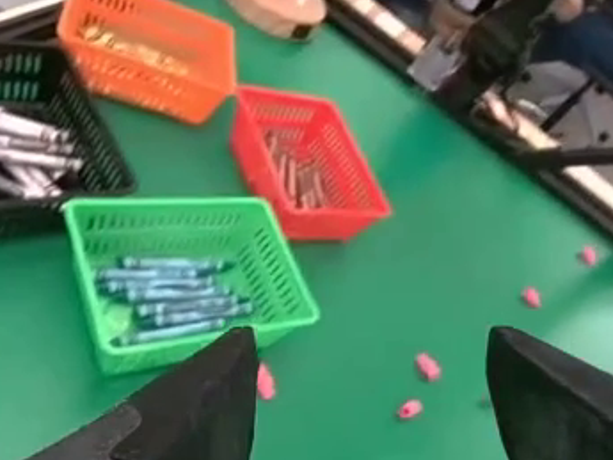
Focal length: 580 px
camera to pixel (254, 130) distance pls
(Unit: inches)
Pixel (254, 130) sits about 20.7 inches away.
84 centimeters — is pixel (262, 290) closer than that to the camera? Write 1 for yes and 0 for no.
1
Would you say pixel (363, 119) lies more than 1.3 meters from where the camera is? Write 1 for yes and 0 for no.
0
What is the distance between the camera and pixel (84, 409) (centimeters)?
Roughly 35.4 centimeters.
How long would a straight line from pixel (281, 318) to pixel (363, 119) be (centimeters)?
Approximately 38.0 centimeters.
